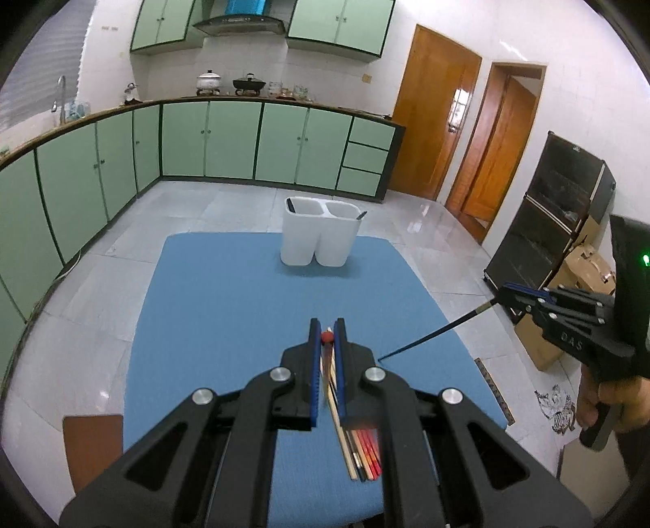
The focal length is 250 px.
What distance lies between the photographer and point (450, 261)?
5.756 feet

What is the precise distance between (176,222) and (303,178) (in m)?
1.138

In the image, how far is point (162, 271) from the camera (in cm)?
41.4

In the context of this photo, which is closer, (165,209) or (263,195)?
(165,209)

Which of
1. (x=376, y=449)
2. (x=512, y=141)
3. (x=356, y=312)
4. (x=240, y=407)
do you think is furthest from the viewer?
(x=512, y=141)

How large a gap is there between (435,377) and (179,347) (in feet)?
1.339

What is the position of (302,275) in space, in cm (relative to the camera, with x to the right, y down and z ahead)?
(-4.7, 1.8, 49.5)

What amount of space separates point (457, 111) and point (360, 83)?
1.173m

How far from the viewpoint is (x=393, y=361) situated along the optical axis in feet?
1.231

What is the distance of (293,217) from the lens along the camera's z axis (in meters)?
0.436

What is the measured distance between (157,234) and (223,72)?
1.786 metres

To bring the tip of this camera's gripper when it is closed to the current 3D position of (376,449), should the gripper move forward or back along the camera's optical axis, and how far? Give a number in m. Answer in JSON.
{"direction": "forward", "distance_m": 0.121}

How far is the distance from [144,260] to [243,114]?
136.6 centimetres

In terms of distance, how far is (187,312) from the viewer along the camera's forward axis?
0.361 m

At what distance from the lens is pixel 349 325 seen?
41.9 cm

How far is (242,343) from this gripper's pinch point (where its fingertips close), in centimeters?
26.1

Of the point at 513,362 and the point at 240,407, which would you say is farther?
the point at 513,362

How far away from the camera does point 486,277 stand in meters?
1.596

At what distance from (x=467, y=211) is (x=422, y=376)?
3.125 metres

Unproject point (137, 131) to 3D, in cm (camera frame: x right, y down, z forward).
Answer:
(-143.2, -102.2, 127.4)

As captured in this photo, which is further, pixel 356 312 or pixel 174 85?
pixel 174 85

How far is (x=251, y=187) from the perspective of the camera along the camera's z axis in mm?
2044

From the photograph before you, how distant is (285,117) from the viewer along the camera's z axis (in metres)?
1.727

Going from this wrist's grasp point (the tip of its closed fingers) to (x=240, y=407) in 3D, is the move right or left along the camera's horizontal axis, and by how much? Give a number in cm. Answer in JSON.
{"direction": "left", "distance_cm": 2.5}

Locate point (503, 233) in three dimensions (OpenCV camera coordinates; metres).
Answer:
(1.626, -0.304, 1.862)

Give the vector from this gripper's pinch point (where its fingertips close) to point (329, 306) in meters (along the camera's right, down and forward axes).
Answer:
(0.006, 0.037, 0.315)

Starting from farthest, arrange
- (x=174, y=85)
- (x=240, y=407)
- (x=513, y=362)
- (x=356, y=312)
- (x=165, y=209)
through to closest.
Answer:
(x=174, y=85), (x=165, y=209), (x=513, y=362), (x=356, y=312), (x=240, y=407)
